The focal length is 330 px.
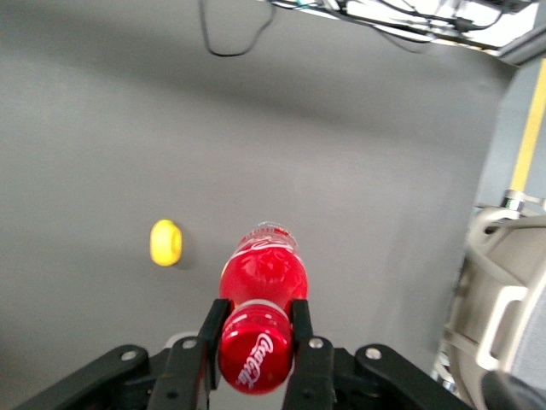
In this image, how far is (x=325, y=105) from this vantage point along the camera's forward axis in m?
0.62

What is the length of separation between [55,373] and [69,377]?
723 mm

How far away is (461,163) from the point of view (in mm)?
632

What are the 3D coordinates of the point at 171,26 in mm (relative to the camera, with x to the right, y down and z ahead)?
(-198, -335, 613)

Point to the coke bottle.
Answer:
(258, 295)

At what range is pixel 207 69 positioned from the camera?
617 millimetres

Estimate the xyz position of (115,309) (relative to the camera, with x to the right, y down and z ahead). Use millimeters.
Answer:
(-315, 203, 636)

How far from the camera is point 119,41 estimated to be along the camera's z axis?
61.3 centimetres

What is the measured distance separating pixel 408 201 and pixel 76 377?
627 millimetres

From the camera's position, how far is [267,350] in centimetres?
11.0

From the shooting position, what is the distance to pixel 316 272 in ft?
2.09

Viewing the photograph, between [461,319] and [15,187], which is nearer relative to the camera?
[15,187]

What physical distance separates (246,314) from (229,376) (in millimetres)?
21

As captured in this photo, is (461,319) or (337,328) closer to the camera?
(337,328)

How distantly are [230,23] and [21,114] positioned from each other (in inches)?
17.00

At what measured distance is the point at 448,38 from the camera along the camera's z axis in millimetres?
622

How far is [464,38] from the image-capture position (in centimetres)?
62.2

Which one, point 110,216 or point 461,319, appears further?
point 461,319
